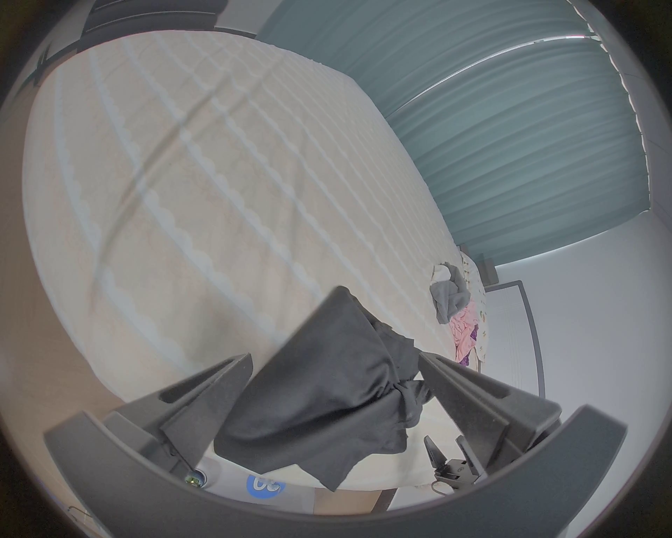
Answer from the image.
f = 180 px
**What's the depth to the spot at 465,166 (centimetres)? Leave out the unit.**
113.8

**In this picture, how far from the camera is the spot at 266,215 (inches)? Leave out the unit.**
8.4

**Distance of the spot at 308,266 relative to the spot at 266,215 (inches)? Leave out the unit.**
3.3

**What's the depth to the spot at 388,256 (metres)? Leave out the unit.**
0.395

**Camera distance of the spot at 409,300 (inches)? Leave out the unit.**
16.4

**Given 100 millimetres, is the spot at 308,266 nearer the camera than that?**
no

